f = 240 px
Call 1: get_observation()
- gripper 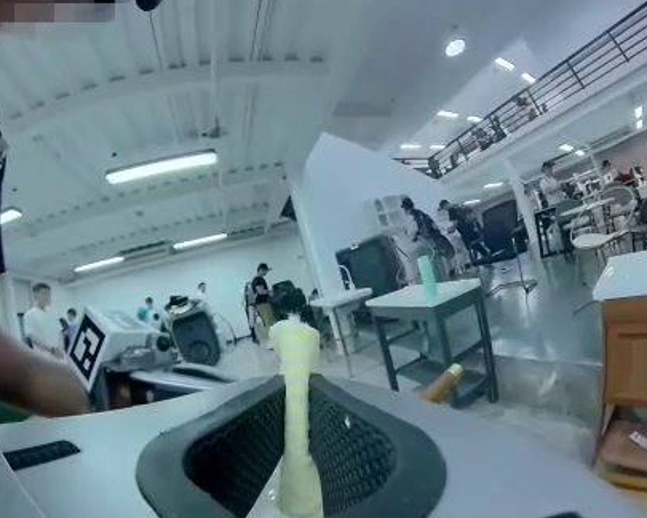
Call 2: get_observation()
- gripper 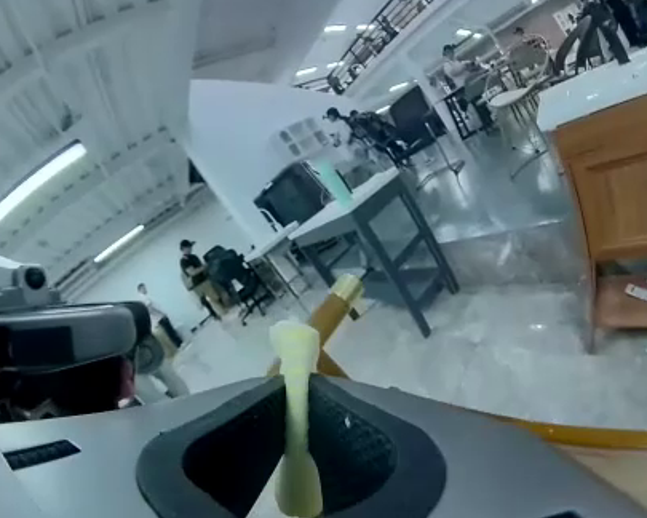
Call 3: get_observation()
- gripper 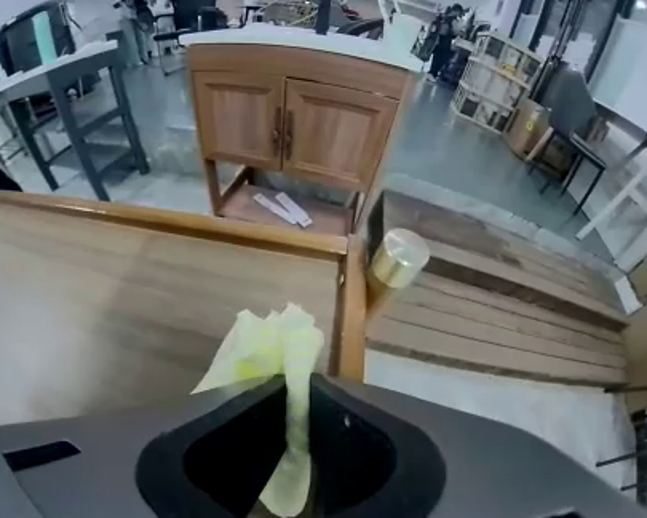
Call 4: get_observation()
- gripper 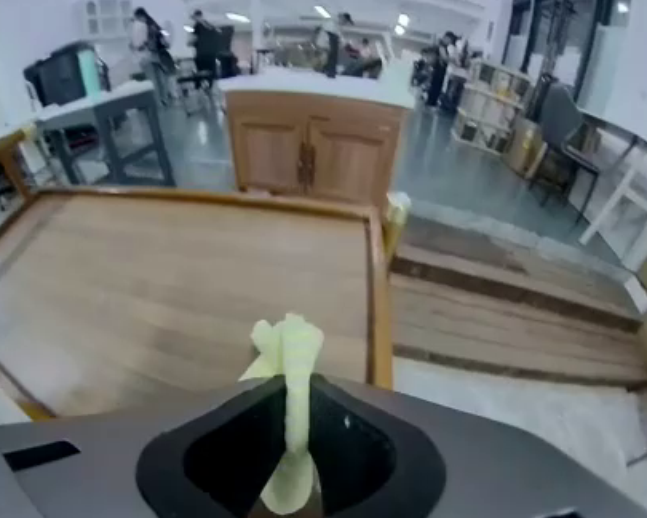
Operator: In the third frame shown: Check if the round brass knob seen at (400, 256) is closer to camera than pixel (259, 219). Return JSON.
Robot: {"result": true}
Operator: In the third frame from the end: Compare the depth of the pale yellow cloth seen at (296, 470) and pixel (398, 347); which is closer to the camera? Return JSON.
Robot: {"result": "pale yellow cloth seen at (296, 470)"}
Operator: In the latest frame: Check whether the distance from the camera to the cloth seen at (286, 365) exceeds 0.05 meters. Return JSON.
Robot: {"result": true}
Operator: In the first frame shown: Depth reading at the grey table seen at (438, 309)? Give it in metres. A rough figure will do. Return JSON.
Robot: {"result_m": 1.1}
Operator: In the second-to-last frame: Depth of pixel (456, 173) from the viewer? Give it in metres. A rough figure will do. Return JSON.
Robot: {"result_m": 1.2}
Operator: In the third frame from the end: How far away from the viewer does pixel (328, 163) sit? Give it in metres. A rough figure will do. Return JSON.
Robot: {"result_m": 1.0}
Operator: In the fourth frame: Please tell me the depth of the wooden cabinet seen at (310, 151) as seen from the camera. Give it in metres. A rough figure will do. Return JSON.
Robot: {"result_m": 0.7}
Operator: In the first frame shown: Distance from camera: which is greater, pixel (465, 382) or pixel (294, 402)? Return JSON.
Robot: {"result": "pixel (465, 382)"}
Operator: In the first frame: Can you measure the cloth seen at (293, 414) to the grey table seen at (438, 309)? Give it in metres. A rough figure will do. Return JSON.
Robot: {"result_m": 1.2}
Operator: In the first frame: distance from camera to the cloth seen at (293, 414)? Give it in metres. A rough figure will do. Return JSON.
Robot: {"result_m": 0.1}
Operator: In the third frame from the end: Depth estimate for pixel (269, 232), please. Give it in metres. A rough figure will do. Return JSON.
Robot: {"result_m": 2.9}
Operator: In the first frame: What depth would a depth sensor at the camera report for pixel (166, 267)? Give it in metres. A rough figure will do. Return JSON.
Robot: {"result_m": 4.3}
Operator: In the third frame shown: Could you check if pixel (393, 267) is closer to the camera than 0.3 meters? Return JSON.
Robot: {"result": true}
